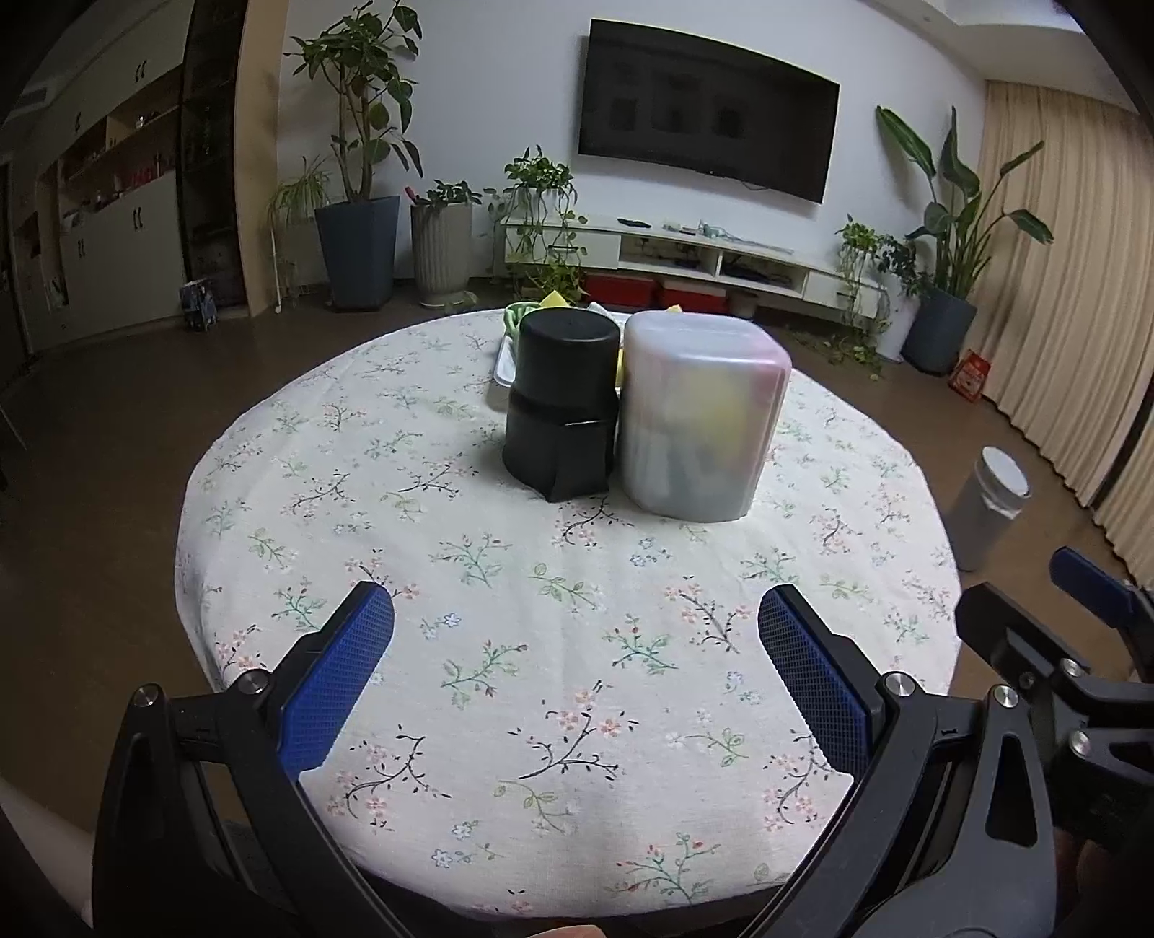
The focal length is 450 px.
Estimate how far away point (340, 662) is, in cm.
7.8
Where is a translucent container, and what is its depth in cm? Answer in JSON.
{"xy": [698, 415], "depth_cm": 26.5}
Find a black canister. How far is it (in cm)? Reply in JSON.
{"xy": [565, 401], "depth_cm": 28.7}
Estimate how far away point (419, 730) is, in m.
0.175
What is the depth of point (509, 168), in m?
1.656
